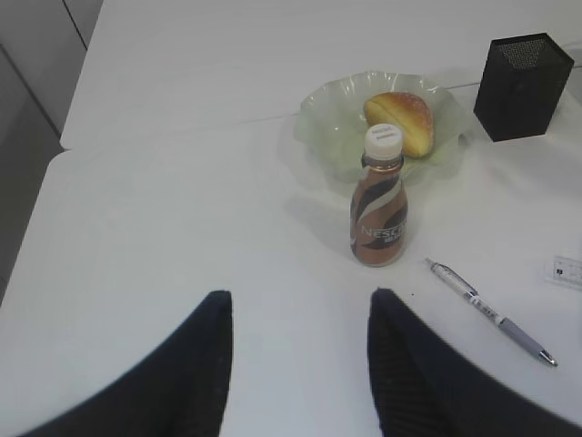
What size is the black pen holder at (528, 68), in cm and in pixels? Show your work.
Physical size: about 13.0 cm
Edge pixels: (510, 138), (536, 34)
Size in pixels = sqrt((536 - 510)^2 + (138 - 34)^2) = 107 px
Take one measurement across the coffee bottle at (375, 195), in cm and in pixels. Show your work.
Physical size: about 4.8 cm
Edge pixels: (353, 195), (405, 195)
Size in pixels = 405 - 353 = 52 px
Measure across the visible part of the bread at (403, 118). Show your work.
Physical size: about 9.8 cm
Edge pixels: (377, 95), (432, 143)
Size in pixels = sqrt((432 - 377)^2 + (143 - 95)^2) = 73 px
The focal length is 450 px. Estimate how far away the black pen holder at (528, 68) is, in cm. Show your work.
Depth = focal length * physical size / size in pixels = 450 * 13.0 / 107 = 54.7 cm
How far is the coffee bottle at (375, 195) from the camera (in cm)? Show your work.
Depth = focal length * physical size / size in pixels = 450 * 4.8 / 52 = 41.5 cm
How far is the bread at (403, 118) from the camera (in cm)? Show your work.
Depth = focal length * physical size / size in pixels = 450 * 9.8 / 73 = 60.4 cm
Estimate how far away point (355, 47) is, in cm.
78.6
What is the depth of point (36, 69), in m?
1.212
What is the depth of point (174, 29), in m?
0.901
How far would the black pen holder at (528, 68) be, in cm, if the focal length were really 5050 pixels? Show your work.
Depth = focal length * physical size / size in pixels = 5050 * 13.0 / 107 = 613.6 cm
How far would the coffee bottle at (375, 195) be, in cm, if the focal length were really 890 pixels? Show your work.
Depth = focal length * physical size / size in pixels = 890 * 4.8 / 52 = 82.2 cm
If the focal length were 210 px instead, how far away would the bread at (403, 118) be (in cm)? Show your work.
Depth = focal length * physical size / size in pixels = 210 * 9.8 / 73 = 28.2 cm
